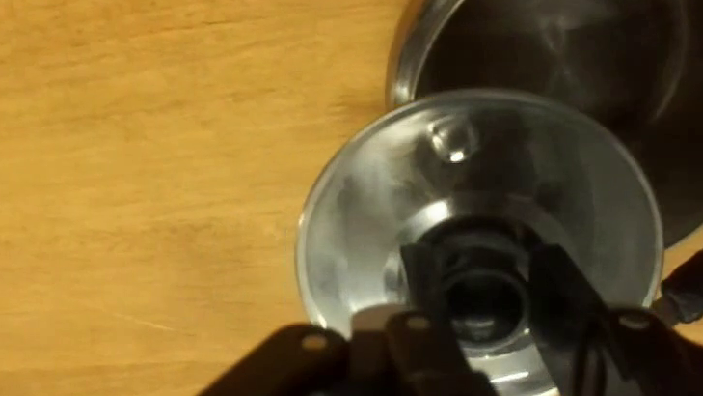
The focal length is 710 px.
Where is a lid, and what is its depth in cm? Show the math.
Position in the image: (364, 202)
Opposite edges: (300, 222), (649, 187)
Size in pixels = √((649 − 300)² + (222 − 187)²) = 351 px
Actual size ≈ 8.8 cm
Distance from the camera = focal length × actual size ÷ size in pixels = 710 × 8.8 ÷ 351 = 17.8 cm
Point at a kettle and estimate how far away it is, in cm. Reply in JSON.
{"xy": [595, 30], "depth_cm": 23.9}
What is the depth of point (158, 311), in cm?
33.1
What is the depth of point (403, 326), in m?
0.126
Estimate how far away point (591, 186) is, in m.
0.175
